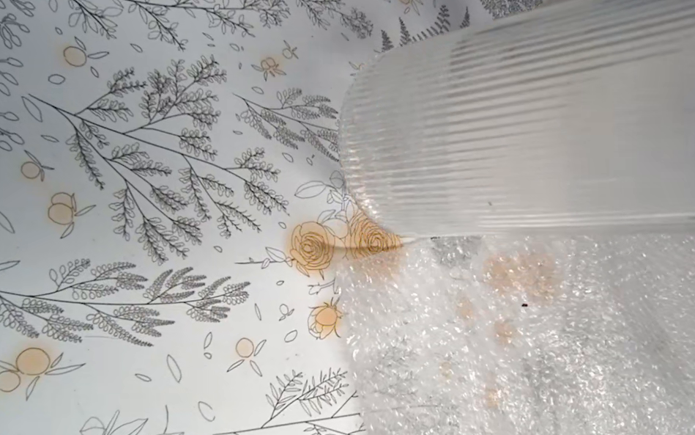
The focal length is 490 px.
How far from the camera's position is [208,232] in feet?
0.828

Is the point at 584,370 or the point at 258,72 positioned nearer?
the point at 258,72

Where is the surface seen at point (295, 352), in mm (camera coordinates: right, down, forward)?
(-27, 69, 260)

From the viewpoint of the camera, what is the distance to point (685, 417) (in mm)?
418

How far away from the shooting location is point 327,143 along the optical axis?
0.301 meters

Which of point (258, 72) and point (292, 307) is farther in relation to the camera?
point (258, 72)

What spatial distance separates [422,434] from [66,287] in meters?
0.205

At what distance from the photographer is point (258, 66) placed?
0.289 meters

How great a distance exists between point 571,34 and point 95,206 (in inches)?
8.04

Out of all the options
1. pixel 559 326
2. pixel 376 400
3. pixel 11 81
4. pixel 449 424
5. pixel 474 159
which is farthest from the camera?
pixel 559 326

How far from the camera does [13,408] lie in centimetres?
19.6

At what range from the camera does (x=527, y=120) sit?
0.180 meters

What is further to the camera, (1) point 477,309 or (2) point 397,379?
(1) point 477,309

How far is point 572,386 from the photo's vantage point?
35.8 centimetres

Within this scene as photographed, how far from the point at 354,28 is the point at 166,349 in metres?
0.215

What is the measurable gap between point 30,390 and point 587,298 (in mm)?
375

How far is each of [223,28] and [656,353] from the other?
418mm

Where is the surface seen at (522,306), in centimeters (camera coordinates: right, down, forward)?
(12.8, 6.2, 35.1)

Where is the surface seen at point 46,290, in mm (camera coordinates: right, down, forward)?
(-128, 30, 213)

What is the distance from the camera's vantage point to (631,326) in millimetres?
407

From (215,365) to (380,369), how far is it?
9.7 cm

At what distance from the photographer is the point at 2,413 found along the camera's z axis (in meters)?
0.194

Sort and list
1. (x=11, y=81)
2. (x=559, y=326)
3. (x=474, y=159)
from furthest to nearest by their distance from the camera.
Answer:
(x=559, y=326)
(x=11, y=81)
(x=474, y=159)
